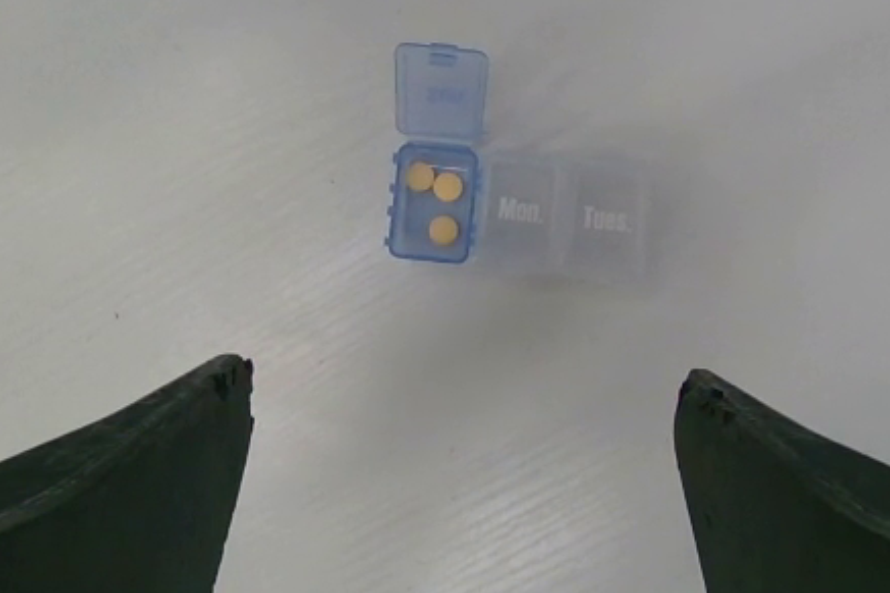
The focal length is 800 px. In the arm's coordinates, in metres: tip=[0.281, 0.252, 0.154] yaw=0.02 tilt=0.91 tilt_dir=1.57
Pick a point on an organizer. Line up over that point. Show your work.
Organizer: at (522, 212)
Spot straight below the gripper: (454, 350)
Error right in the image ≈ 0.022 m
Error up in the image ≈ 0.047 m
Image right, in the arm's axes = (cos(yaw), sin(yaw)) = (cos(0.02), sin(0.02)) = (1.000, 0.020)
Image up, in the arm's axes = (-sin(yaw), cos(yaw)) = (-0.020, 1.000)
Move = error right × image right + error up × image up = 0.022 × (1.000, 0.020) + 0.047 × (-0.020, 1.000) = (0.021, 0.047) m
New position = tip + move = (0.281, 0.252) + (0.021, 0.047) = (0.302, 0.299) m
Distance to move = √(0.021² + 0.047²) = 0.051 m
Lined up already (within 0.02 m)? 0.051 ≥ 0.02, so no
